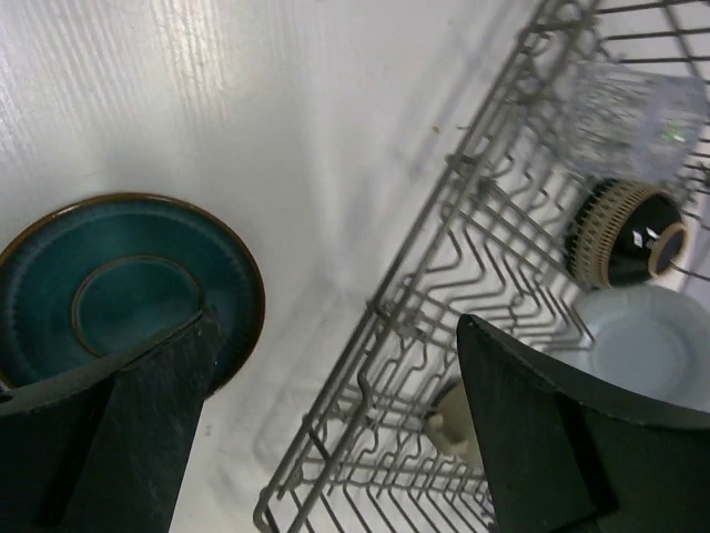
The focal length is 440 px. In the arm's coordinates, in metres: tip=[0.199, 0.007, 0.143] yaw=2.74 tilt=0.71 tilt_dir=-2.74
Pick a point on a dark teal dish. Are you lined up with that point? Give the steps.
Dark teal dish: pixel (114, 269)
Where the gripper would land if lowered vertically: (231, 225)
Offset right in the image ≈ -0.064 m
Offset up in the image ≈ -0.016 m
Image right, in the arm's axes = (cos(yaw), sin(yaw)) = (cos(2.74), sin(2.74)) = (-0.920, 0.391)
Image up, in the arm's axes = (-sin(yaw), cos(yaw)) = (-0.391, -0.920)
Move = offset right · image right + offset up · image up = -0.064 · (-0.920, 0.391) + (-0.016) · (-0.391, -0.920) = (0.065, -0.010) m
Target = tip + move = (0.199, 0.007) + (0.065, -0.010) = (0.264, -0.003) m
Length of the move = √(0.065² + (-0.010)²) = 0.066 m
Lined up (within 0.02 m)? 0.066 ≥ 0.02, so no
